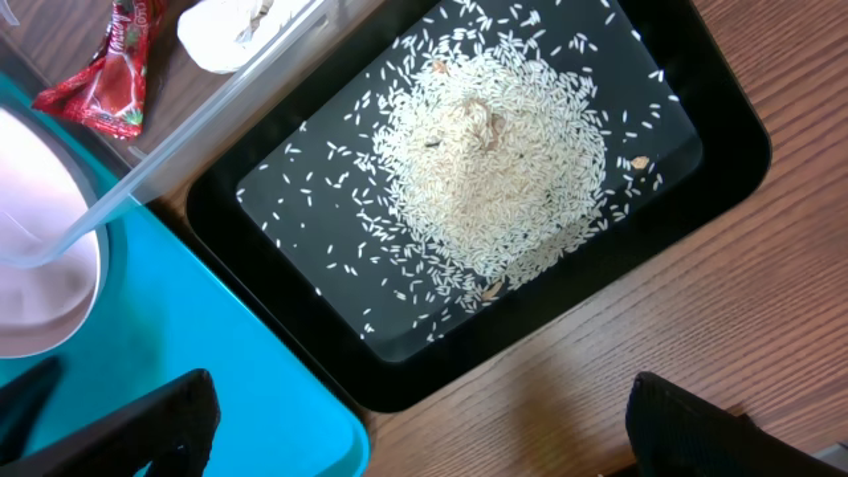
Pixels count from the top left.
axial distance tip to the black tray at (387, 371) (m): 0.167
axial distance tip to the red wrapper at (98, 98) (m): 0.188
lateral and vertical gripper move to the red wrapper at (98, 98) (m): 0.190 left; 0.041 up
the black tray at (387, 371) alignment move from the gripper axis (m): 0.024 left; 0.144 down
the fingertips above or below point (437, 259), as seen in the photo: below
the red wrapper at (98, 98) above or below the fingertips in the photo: above
